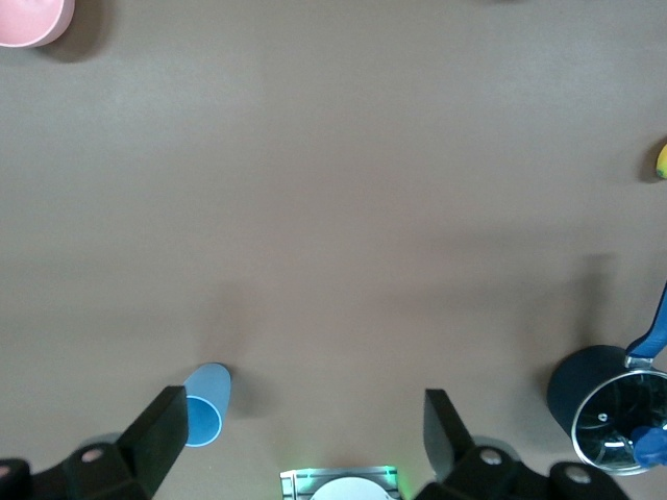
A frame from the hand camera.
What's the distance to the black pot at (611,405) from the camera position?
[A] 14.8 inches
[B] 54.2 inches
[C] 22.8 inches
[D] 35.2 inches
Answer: [C]
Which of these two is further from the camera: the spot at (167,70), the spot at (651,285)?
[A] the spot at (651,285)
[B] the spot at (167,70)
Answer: [A]
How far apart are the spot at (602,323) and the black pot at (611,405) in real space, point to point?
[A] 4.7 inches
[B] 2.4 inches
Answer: [A]
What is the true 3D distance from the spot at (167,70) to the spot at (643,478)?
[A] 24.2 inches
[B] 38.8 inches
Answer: [B]
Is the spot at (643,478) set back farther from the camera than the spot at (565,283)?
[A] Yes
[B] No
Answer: [A]
